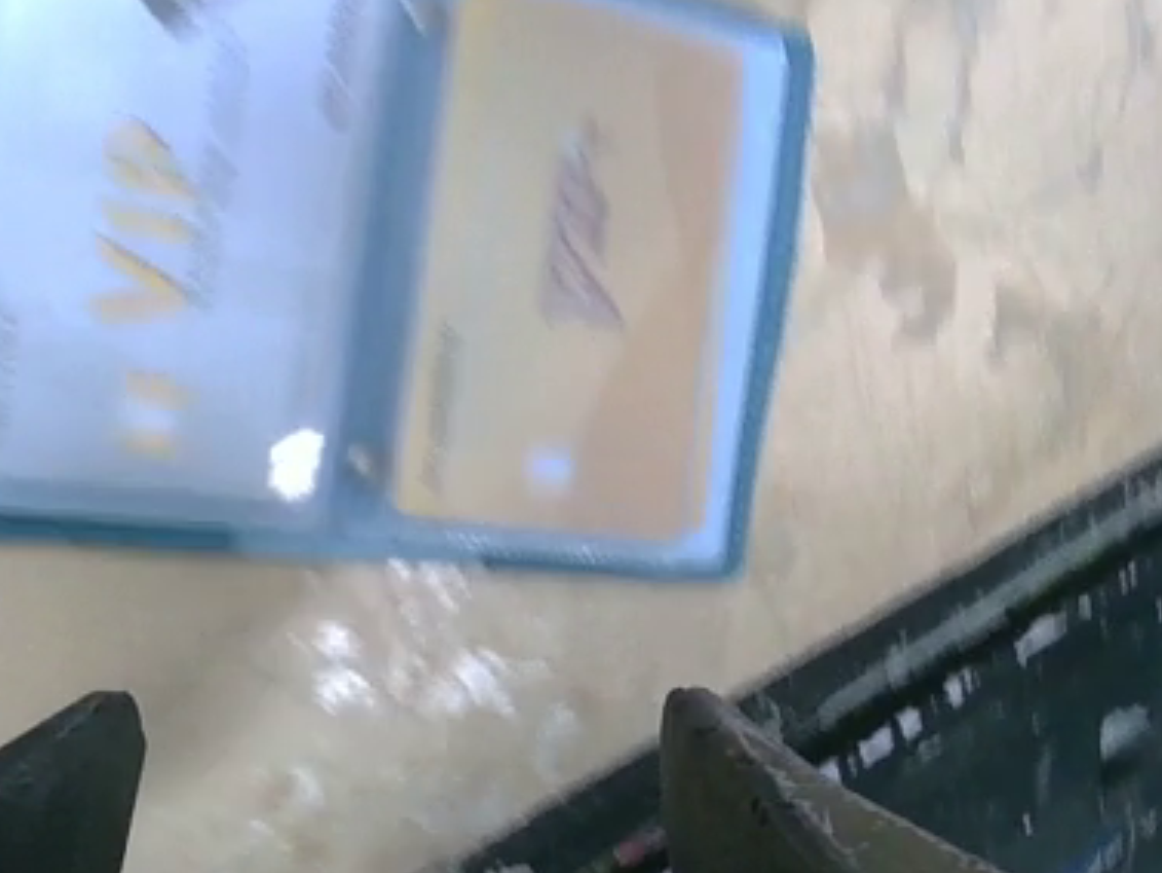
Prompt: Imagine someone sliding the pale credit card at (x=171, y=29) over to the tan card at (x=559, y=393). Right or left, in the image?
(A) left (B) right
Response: B

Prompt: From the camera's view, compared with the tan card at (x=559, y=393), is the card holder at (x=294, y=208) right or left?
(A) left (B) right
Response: A

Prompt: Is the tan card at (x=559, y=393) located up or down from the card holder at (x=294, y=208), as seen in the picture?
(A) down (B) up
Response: A

